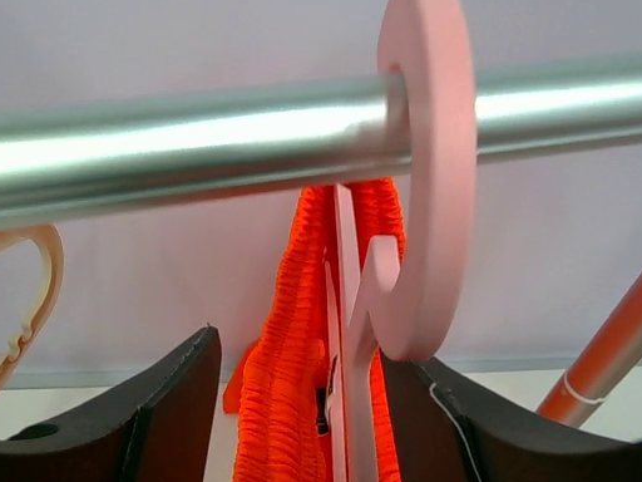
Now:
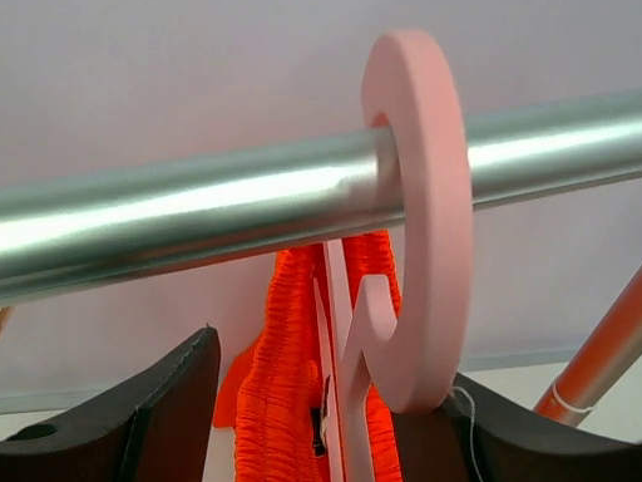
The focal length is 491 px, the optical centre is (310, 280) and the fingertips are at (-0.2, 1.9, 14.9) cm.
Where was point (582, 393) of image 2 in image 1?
[591, 384]
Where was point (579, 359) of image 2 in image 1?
[589, 349]
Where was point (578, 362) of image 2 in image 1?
[589, 353]
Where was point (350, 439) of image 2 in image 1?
[354, 407]
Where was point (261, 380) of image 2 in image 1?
[268, 354]
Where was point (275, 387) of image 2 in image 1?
[282, 361]
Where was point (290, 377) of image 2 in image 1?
[297, 352]
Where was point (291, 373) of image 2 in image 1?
[298, 349]
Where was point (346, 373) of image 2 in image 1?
[352, 338]
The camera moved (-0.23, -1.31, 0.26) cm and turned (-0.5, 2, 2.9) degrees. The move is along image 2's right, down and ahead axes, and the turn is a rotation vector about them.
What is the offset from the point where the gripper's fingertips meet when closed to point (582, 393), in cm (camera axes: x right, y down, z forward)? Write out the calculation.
Same point in image 1: (591, 384)
Lens distortion: small
With the camera's turn undone = (591, 384) rotated by (0.5, -2, -2.9) degrees = (573, 364)
Disparity in y = 364 − 393 = -29 px
Pixels from centre = 364 − 280 = 84 px
Depth = (focal length × move down − pixels from centre × move ahead) ÷ disparity = (491 × (-1.31) − 84 × 0.26) ÷ (-29) = (-643.21 − 21.84) ÷ (-29) = -665.05 ÷ (-29) = 22.9 cm
Right of the camera ≈ 12.9 cm
Down from the camera ≈ 5.3 cm
Offset = (right, down, depth) − fingertips = (12.9, 5.3, 22.9) − (-0.2, 1.9, 14.9) = (13.1, 3.4, 8.0) cm
Between the fingers? no
